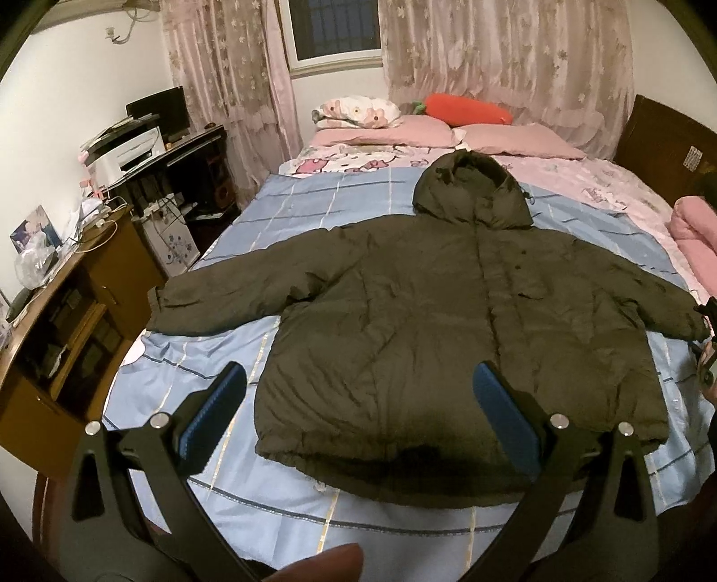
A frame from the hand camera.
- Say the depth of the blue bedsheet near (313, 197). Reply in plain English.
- The camera is 77.6 cm from the blue bedsheet near (313, 197).
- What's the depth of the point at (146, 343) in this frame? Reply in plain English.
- The camera is 40.9 cm from the point at (146, 343).
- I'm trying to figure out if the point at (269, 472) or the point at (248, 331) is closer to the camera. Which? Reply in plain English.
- Closer: the point at (269, 472)
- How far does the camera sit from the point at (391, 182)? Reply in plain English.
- That's 78.8 cm.
